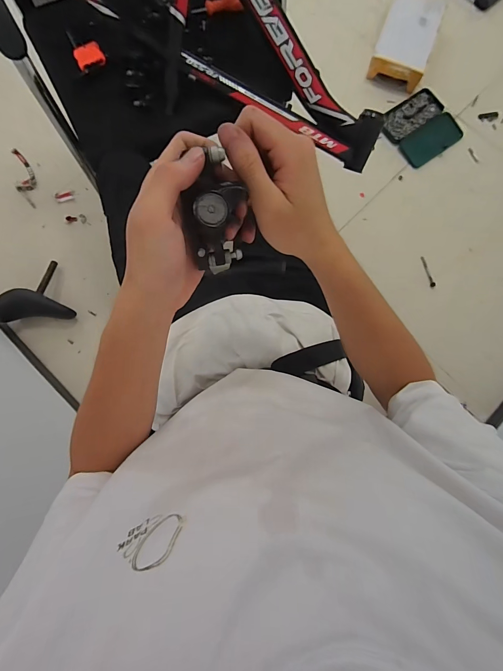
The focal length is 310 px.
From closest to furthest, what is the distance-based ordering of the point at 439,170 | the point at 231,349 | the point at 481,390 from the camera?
1. the point at 231,349
2. the point at 481,390
3. the point at 439,170

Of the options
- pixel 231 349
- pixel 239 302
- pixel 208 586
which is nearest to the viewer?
pixel 208 586

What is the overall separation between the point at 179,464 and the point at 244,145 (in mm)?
279

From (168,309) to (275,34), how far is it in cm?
66.9

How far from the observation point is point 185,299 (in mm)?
266

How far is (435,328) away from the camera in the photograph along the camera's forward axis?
42.91 inches

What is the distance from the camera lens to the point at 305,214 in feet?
0.793

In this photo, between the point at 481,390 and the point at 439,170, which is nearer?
the point at 481,390

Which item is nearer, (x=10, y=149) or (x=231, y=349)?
(x=231, y=349)

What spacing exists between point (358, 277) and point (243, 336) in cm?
18.7

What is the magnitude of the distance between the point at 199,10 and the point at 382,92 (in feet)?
2.672

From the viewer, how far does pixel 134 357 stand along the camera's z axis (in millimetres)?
270

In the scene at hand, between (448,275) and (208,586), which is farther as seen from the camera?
(448,275)

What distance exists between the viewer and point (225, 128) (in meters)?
0.214

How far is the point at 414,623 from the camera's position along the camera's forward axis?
170mm

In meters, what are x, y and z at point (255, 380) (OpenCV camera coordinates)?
(0.004, 0.053, 0.373)

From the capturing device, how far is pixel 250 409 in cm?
34.6

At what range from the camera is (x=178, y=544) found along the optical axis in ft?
0.737

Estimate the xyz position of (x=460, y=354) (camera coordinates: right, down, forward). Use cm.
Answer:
(71.8, 6.4, 107.6)

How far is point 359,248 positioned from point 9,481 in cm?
130.8

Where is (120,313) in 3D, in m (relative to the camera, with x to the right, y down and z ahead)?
(-0.101, -0.017, 0.242)

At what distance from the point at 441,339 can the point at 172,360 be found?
0.998 metres

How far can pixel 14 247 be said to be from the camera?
1057 millimetres
